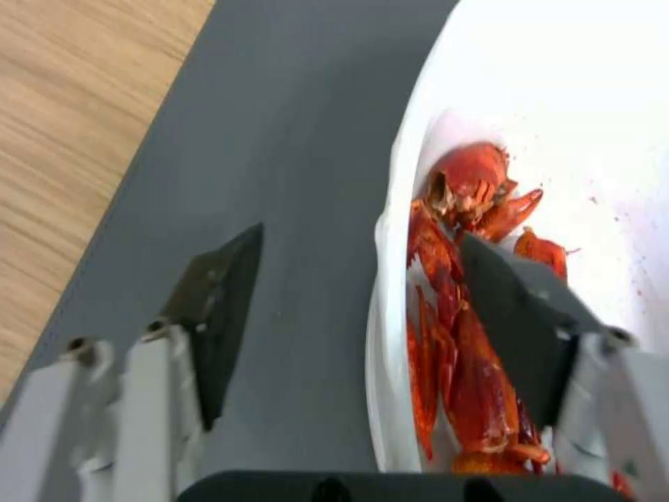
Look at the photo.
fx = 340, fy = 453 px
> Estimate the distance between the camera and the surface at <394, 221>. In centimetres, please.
~8.5 cm
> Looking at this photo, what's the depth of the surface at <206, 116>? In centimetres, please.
~18.9 cm
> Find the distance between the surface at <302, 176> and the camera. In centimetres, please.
~19.1 cm
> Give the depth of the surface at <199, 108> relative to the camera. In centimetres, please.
~18.9 cm
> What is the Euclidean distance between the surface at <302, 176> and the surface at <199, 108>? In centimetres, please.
~6.4 cm
